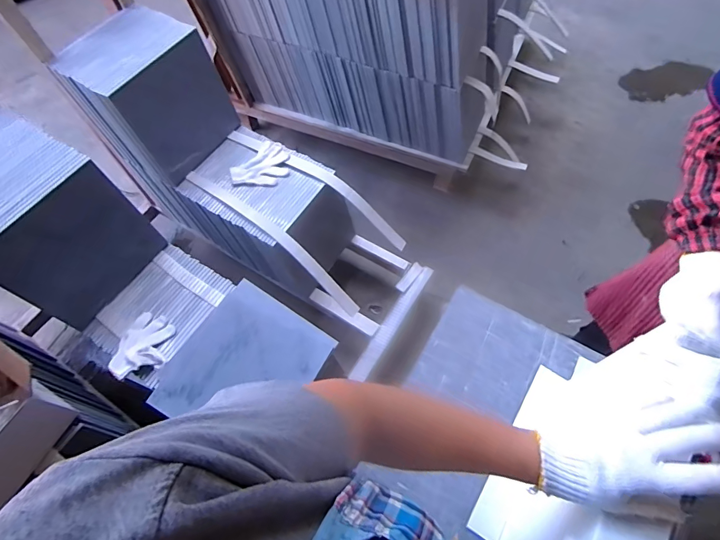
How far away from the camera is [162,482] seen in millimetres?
174

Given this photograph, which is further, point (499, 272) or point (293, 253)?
point (499, 272)

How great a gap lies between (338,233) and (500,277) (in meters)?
0.713

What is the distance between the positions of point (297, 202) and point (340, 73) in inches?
23.66

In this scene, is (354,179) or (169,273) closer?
(169,273)

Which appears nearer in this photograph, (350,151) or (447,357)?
(447,357)

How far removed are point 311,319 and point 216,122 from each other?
73.5 cm

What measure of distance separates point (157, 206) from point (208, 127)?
51.9 centimetres

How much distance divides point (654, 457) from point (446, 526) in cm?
42.6

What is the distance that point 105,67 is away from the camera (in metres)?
1.081

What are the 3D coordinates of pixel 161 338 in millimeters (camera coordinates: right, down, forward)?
(-490, 170, 1019)

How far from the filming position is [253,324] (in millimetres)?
1008

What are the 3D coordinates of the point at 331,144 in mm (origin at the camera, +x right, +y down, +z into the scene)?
(-130, -567, 1860)

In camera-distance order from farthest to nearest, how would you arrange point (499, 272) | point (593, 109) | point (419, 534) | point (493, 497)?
point (593, 109) > point (499, 272) > point (493, 497) > point (419, 534)

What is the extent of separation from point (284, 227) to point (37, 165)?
574mm

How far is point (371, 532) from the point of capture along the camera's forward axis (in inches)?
9.19

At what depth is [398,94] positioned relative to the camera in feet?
4.720

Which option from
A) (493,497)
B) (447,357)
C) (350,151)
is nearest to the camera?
(493,497)

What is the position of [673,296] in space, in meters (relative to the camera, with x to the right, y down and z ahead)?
(0.480, 0.040, 0.632)

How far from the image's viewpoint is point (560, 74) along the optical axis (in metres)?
2.038

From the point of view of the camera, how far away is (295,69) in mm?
1566

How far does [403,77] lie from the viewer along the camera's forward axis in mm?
1368

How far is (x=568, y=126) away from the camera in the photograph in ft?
6.634
